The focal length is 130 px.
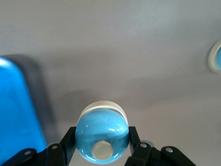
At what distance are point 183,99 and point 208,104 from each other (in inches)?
2.30

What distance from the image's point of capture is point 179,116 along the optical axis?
28.2 cm

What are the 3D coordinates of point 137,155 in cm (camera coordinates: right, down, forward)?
(1.9, 5.3, 9.8)

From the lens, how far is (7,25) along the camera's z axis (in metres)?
0.21

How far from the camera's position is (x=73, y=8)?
0.21 m

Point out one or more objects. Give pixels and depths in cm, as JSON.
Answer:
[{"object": "blue bell", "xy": [101, 136], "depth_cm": 12.3}]

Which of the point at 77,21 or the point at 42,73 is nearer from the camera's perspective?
the point at 77,21

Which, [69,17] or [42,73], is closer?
[69,17]

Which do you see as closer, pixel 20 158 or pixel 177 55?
pixel 20 158

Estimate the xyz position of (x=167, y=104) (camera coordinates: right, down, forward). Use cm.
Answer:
(11.4, 4.4, 27.2)

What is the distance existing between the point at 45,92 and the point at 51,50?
79mm

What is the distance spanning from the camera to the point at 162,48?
0.24 metres

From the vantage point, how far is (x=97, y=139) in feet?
0.40

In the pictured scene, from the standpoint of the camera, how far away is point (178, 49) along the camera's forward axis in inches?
9.41

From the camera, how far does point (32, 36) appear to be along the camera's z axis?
21.9 cm

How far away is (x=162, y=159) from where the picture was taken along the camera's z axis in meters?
0.10

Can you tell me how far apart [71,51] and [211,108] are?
30.5 centimetres

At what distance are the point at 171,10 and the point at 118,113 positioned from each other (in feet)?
0.64
